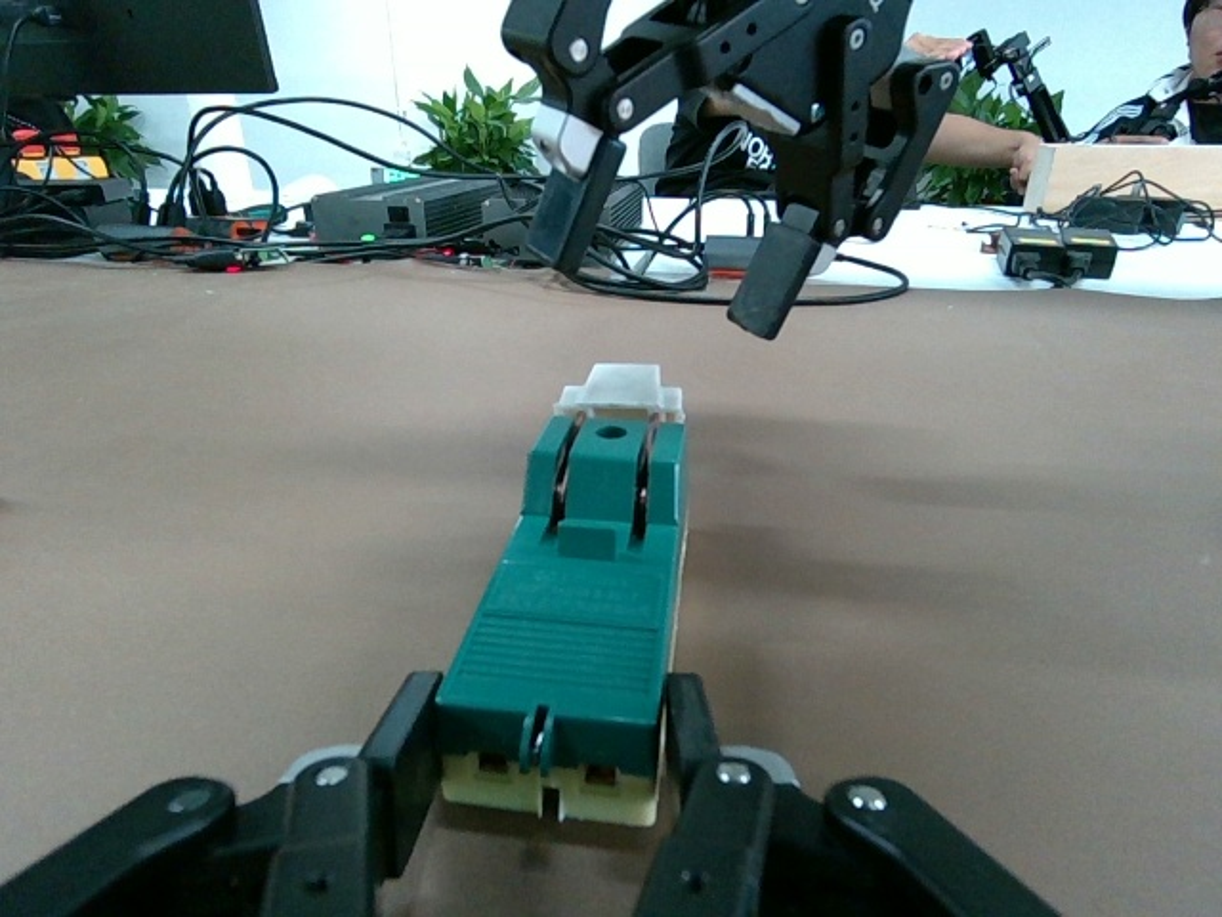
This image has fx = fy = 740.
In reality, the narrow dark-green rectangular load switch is 0.044 metres wide.
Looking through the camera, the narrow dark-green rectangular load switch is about 0.159 metres away.
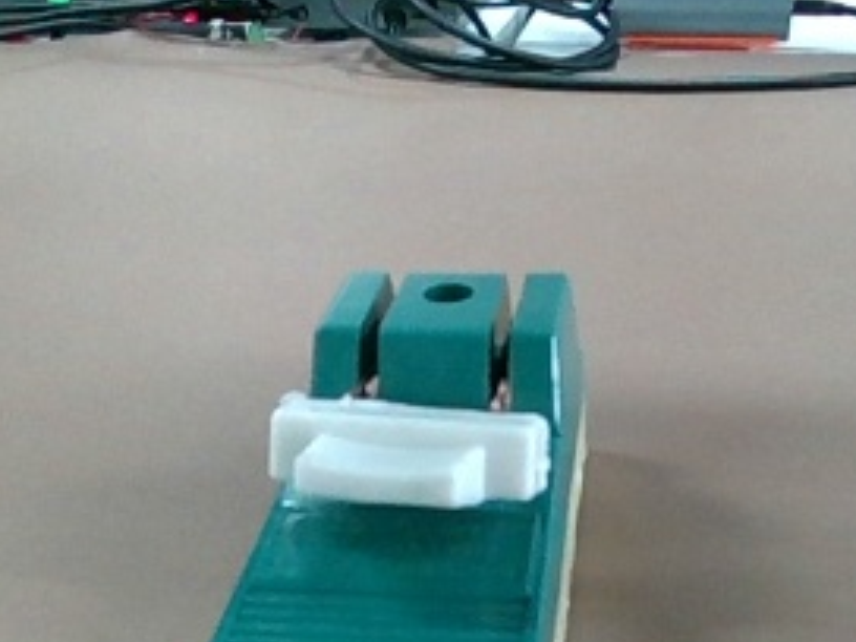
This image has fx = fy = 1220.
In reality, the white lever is 0.014 metres wide.
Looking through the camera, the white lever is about 0.168 metres away.
